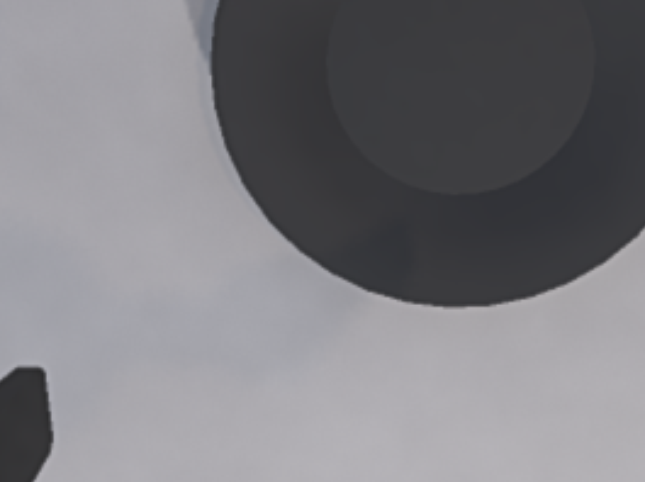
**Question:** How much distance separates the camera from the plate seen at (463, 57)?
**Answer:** 27.6 centimeters

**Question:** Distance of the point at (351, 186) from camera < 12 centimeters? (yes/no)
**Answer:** no

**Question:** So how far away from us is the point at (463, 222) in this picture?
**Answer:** 29.0 centimeters

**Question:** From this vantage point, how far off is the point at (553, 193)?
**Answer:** 28.5 centimeters

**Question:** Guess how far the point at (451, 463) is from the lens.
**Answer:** 33.0 centimeters

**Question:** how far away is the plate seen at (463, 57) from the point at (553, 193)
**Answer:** 4.9 centimeters

